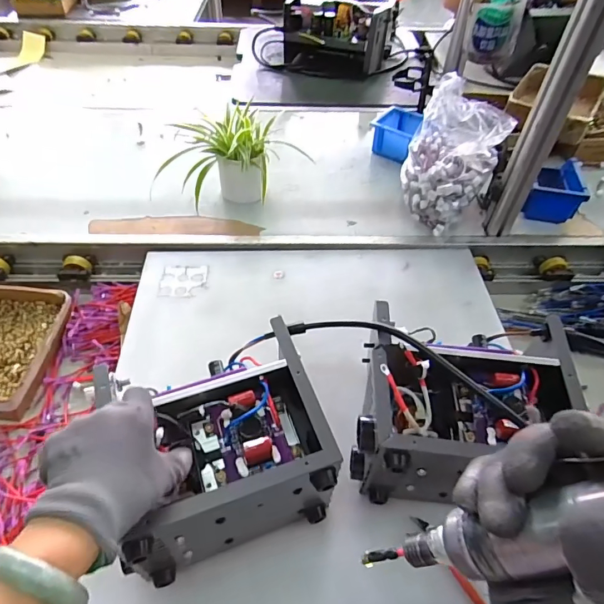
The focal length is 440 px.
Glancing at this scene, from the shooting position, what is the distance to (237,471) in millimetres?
416

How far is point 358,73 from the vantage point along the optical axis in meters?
1.256

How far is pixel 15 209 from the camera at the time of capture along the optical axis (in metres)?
0.850

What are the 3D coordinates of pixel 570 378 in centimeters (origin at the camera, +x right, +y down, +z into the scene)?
(27.7, 7.9, 45.0)

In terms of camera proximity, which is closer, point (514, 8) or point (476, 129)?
point (514, 8)

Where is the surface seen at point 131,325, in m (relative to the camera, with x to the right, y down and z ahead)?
(-0.264, 0.037, 0.677)

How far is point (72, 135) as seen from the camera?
1.038 meters

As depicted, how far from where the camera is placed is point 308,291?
73.3cm

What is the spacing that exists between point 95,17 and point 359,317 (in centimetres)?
158.0

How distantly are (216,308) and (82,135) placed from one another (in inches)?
25.52

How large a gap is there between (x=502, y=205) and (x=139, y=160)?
0.755 meters

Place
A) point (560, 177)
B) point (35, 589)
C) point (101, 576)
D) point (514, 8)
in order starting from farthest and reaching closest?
point (560, 177)
point (514, 8)
point (101, 576)
point (35, 589)

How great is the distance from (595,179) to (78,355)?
1099mm

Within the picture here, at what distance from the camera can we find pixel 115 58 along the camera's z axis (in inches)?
59.26

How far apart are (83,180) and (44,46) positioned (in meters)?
0.965

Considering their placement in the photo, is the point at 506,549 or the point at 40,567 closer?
the point at 506,549

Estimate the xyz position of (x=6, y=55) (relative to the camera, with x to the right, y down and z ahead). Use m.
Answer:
(-0.992, -0.826, 1.467)

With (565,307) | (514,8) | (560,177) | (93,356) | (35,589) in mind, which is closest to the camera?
(35,589)

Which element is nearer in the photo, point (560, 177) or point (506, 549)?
point (506, 549)

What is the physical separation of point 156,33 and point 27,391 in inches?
54.25

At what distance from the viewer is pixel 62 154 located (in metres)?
0.984

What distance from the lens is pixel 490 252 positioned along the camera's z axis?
0.854 meters

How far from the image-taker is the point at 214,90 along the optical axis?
1.296m
